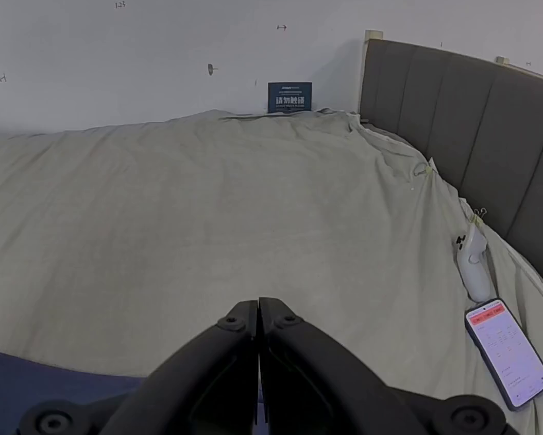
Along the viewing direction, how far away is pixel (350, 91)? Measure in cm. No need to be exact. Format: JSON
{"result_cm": 111}
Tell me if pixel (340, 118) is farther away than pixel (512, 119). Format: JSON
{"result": true}
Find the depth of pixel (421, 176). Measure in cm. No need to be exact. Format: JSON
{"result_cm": 61}
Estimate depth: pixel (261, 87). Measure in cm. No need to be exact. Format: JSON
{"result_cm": 106}
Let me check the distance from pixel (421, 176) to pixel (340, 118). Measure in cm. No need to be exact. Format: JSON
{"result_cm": 45}
